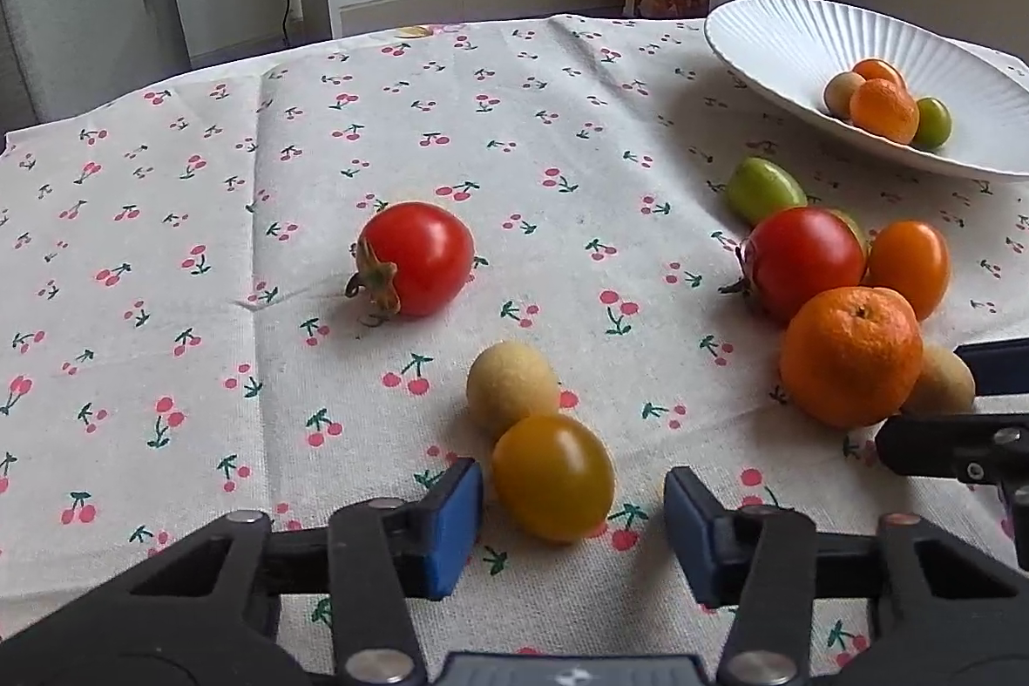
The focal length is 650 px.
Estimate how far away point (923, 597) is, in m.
0.07
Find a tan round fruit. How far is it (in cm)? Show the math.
Pixel: (512, 383)
Endpoints: (468, 402), (551, 368)
Size in the image = √((551 − 468)² + (402 − 368)²) = 90 px
True size ≈ 2.4 cm
Depth = focal length × true size / size in the image = 650 × 2.4 / 90 = 17.3 cm
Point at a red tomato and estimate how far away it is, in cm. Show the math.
Pixel: (416, 249)
Endpoints: (357, 240), (466, 280)
Size in the image = √((466 − 357)² + (280 − 240)²) = 116 px
True size ≈ 3.7 cm
Depth = focal length × true size / size in the image = 650 × 3.7 / 116 = 20.7 cm
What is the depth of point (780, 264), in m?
0.20
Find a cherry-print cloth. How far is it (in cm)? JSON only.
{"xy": [135, 348], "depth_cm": 19.2}
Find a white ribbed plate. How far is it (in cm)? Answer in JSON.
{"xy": [788, 44], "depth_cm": 34.4}
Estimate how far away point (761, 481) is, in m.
0.17
